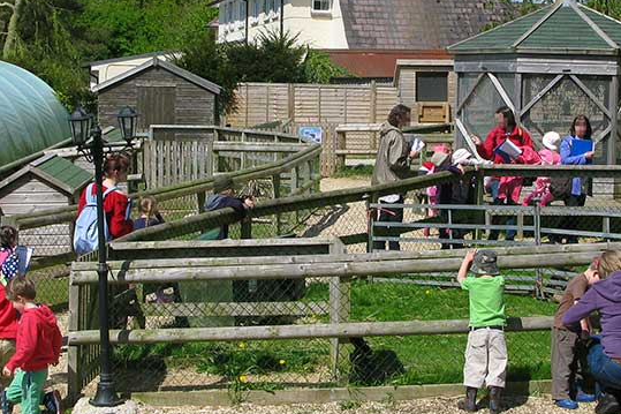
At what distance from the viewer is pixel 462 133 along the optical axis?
17824 mm

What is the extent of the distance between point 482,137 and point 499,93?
839 millimetres

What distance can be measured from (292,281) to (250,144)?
411 inches

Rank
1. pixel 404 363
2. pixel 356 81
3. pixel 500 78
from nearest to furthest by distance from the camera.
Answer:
pixel 404 363 < pixel 500 78 < pixel 356 81

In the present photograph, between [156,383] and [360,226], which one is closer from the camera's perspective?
[156,383]

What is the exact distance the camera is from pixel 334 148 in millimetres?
27107

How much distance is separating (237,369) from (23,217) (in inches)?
138

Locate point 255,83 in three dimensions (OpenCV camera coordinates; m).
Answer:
(-1.77, -3.96, 35.05)

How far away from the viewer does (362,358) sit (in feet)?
28.0

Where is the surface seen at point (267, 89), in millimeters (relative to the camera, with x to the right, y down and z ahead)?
(-1353, -3734, 34668)

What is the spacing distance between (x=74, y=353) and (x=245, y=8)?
44464mm

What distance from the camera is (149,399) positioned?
8.26m

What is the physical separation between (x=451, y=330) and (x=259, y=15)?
41920mm

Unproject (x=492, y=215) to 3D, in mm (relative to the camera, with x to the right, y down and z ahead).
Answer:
(2292, 103, 13699)

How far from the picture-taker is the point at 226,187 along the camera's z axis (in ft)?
40.4

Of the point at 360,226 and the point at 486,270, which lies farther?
the point at 360,226

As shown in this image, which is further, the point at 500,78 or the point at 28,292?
the point at 500,78

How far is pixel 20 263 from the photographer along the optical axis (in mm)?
9324

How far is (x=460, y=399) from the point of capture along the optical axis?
8.25 m

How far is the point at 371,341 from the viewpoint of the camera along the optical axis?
9860 mm

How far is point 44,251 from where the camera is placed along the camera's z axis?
12275 millimetres

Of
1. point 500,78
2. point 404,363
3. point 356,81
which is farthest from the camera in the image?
point 356,81

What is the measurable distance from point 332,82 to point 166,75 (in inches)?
308
